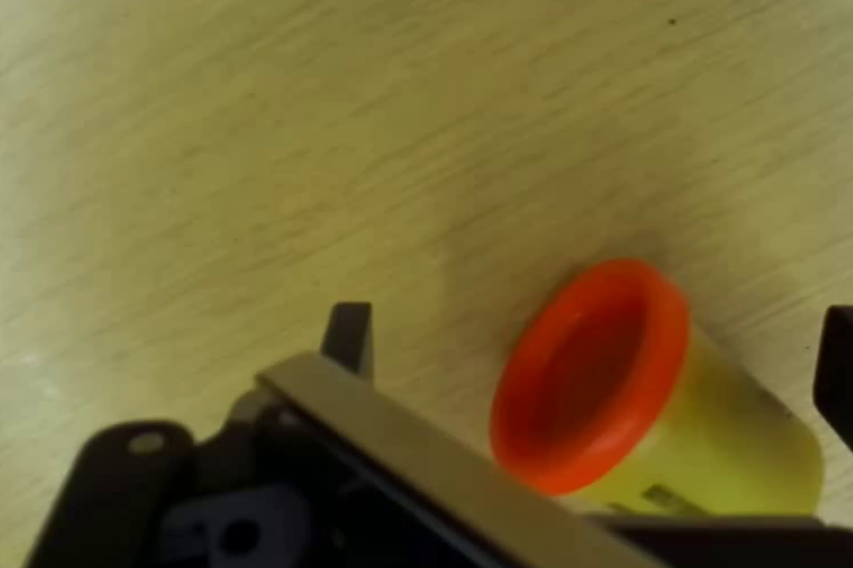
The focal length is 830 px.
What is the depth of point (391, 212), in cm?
19.2
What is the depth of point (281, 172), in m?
0.190
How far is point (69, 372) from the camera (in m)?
0.201
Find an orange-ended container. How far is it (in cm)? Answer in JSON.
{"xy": [636, 424], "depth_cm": 15.5}
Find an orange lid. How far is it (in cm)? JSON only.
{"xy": [591, 371], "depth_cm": 17.1}
